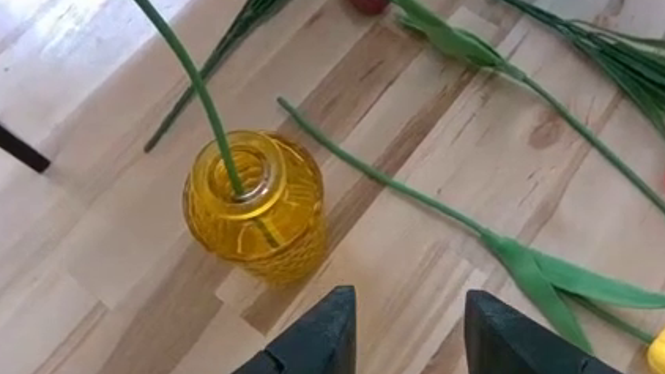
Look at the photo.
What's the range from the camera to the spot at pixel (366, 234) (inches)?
It's roughly 13.0 inches from the lens.
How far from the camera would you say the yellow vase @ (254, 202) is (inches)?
The depth is 9.6 inches.
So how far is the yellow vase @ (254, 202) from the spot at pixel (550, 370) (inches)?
Roughly 7.5 inches in a straight line.
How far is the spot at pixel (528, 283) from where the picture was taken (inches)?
The depth is 11.7 inches.
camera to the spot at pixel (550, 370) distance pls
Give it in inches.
2.6 inches or so.
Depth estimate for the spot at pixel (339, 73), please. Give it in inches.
The camera is 15.1 inches from the spot at pixel (339, 73).
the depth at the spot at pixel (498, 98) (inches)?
I'd estimate 14.1 inches.
